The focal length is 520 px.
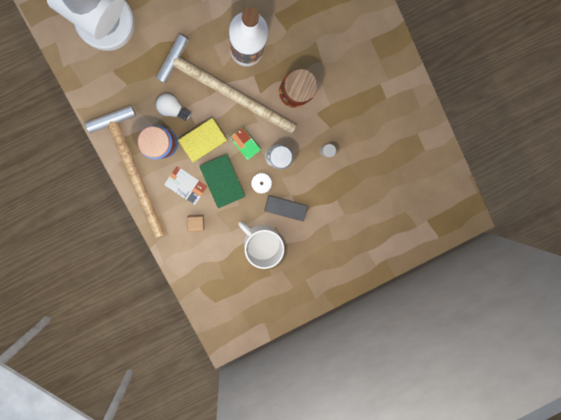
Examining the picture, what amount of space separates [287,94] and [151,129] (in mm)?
292

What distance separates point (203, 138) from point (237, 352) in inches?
20.85

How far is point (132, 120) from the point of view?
119.5 centimetres

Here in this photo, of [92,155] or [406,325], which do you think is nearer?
[406,325]

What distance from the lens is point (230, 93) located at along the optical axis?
46.55 inches

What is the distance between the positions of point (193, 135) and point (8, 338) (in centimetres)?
134.9

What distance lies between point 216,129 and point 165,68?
17.5cm

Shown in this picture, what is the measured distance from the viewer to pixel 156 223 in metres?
1.202

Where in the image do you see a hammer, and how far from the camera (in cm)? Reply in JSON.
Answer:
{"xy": [216, 85], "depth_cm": 117.8}

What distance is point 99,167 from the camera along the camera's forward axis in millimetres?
1941

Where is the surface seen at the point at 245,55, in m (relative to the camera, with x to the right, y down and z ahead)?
(-0.071, -0.319, 1.067)

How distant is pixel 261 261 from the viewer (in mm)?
1238

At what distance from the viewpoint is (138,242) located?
1.985m

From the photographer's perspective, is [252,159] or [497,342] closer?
[497,342]

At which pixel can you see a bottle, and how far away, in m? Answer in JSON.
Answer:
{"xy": [248, 37], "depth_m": 0.978}

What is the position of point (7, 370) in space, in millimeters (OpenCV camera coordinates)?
(-816, 481, 1543)

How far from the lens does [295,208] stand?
4.024 ft

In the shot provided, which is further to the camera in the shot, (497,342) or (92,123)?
(92,123)

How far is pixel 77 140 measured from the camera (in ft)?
6.309

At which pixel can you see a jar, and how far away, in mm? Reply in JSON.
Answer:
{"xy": [157, 142], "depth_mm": 1063}
